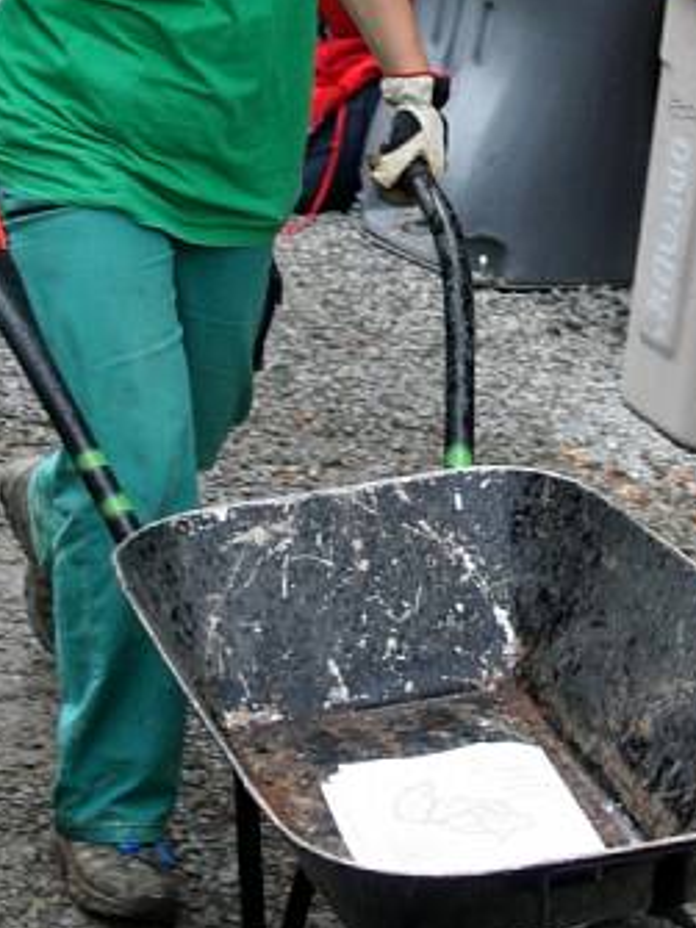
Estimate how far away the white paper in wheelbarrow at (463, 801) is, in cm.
358.0
